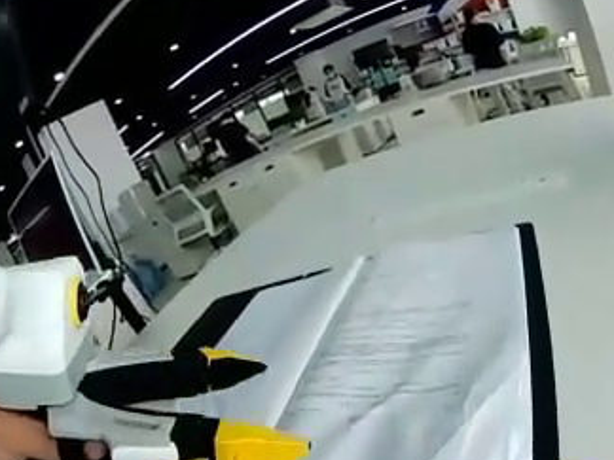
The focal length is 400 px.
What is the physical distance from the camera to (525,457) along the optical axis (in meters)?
0.156

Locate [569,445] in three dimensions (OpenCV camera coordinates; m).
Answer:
(0.138, 0.112, 0.155)

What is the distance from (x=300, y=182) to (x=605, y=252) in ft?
8.747

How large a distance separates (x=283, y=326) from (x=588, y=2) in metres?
2.761

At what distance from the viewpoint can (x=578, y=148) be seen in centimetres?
54.1

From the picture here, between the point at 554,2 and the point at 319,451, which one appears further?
the point at 554,2

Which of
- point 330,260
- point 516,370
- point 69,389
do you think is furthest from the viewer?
point 330,260

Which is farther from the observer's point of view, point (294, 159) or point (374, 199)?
point (294, 159)

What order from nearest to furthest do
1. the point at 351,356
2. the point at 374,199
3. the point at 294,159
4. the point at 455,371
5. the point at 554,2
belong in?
1. the point at 455,371
2. the point at 351,356
3. the point at 374,199
4. the point at 294,159
5. the point at 554,2

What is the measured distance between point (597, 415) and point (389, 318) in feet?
0.655

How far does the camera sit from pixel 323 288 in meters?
0.470

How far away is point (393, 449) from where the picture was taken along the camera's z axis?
0.204m

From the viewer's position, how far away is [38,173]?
2.066 ft

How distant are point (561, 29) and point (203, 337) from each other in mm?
6770

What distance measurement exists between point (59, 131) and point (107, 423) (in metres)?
4.976

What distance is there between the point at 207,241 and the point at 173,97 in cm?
310.3

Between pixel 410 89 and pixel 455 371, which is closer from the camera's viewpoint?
pixel 455 371

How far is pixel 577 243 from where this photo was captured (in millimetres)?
319

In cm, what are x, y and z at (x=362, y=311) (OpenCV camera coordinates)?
(5.3, 7.7, 37.1)

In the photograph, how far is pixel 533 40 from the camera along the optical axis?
4.092 m

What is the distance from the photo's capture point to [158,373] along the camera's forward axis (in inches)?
8.78

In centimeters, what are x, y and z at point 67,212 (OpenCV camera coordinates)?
(-42.9, -4.8, 62.2)

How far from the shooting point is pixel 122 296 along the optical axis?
0.817m
